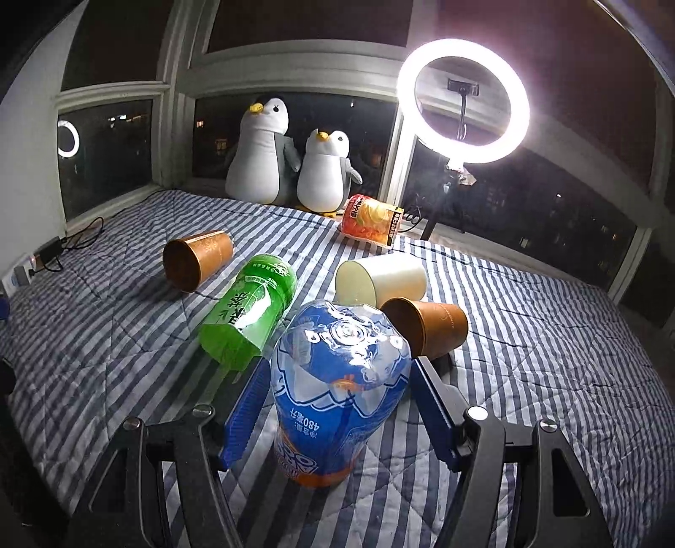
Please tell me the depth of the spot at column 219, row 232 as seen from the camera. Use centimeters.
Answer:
approx. 32.2 centimeters
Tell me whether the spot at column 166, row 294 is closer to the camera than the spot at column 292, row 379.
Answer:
no
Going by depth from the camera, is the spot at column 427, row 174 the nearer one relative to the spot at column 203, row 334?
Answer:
no
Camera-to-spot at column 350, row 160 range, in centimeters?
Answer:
approx. 59.6 centimeters
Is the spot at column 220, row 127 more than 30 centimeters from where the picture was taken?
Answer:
yes
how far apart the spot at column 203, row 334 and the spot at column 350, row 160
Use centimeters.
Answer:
approx. 56.0 centimeters
